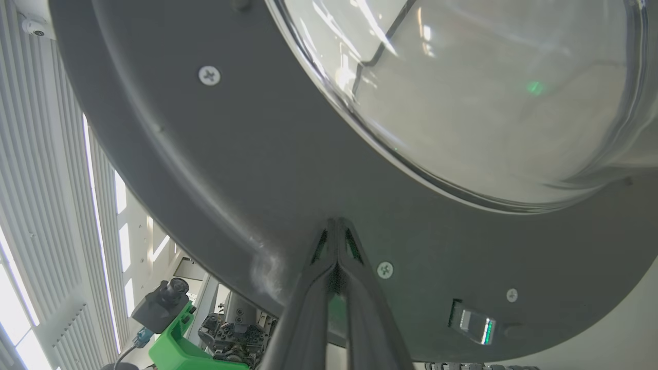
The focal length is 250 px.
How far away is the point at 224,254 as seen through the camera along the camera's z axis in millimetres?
96

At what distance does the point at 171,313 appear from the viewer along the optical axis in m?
0.206

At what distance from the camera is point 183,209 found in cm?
9.6

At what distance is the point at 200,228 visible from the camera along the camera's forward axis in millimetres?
96

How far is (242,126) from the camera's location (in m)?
0.104
